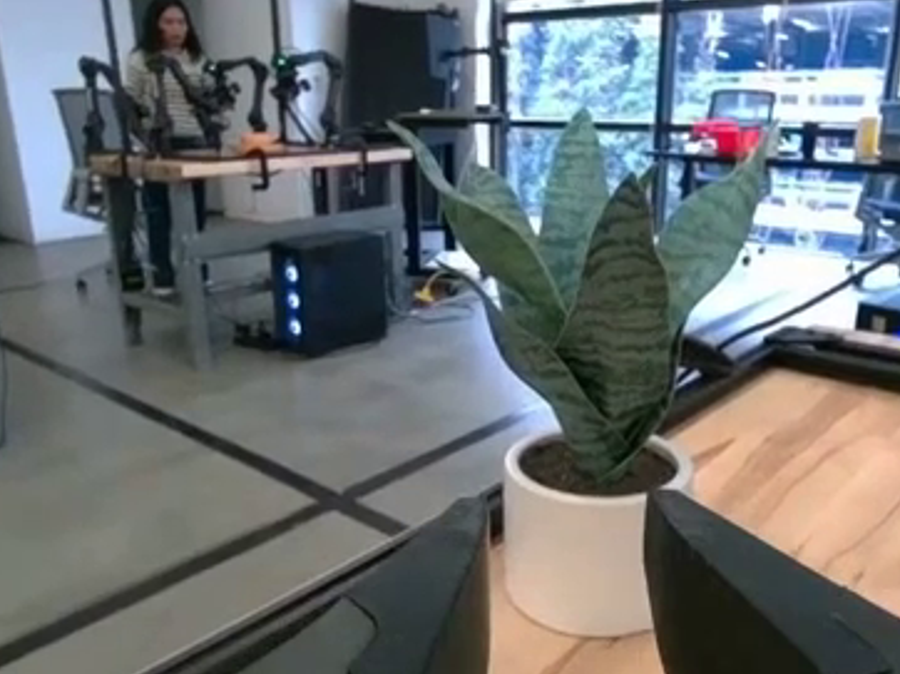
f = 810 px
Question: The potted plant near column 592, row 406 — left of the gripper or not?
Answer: No

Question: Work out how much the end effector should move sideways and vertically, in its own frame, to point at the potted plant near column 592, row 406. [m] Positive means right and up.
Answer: 0.037, -0.079

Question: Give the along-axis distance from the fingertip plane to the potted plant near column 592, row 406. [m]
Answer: 0.251

